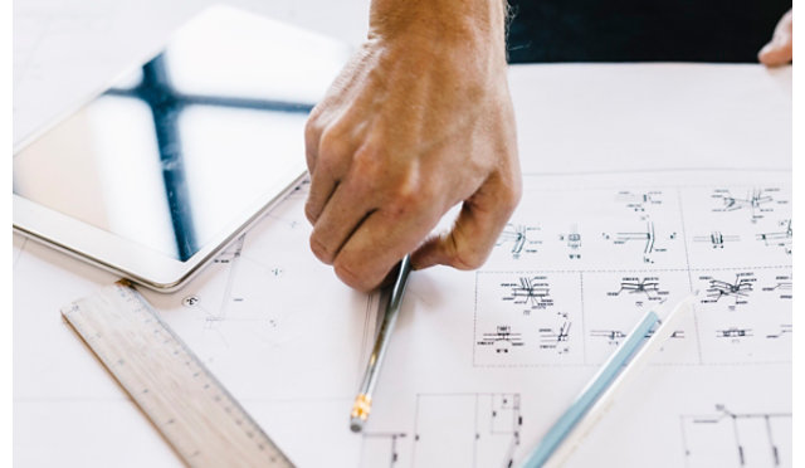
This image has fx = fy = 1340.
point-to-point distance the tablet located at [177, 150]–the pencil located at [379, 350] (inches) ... 7.2
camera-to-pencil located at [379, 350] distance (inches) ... 24.4
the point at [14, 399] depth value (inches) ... 24.9
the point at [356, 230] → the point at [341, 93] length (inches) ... 2.5
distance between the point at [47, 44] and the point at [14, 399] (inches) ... 10.8
